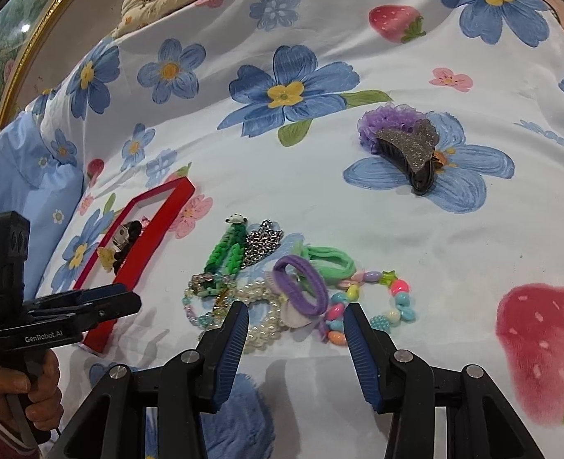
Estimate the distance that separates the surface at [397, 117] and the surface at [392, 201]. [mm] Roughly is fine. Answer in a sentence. distance from the surface at [397, 117] to the surface at [392, 201] is roughly 117 mm
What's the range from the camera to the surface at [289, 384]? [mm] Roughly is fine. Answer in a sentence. From the lens, the surface at [289, 384] is about 126 mm away.
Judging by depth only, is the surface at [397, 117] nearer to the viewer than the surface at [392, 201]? No.
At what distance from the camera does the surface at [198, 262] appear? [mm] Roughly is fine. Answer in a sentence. The surface at [198, 262] sits 261 mm from the camera.
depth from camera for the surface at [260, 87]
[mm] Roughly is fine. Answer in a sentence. The image puts the surface at [260, 87] at a depth of 482 mm.
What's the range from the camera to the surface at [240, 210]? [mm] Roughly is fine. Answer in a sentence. In camera coordinates, the surface at [240, 210] has a depth of 287 mm.
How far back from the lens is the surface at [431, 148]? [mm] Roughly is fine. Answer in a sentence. From where the picture was taken, the surface at [431, 148] is about 189 mm away.
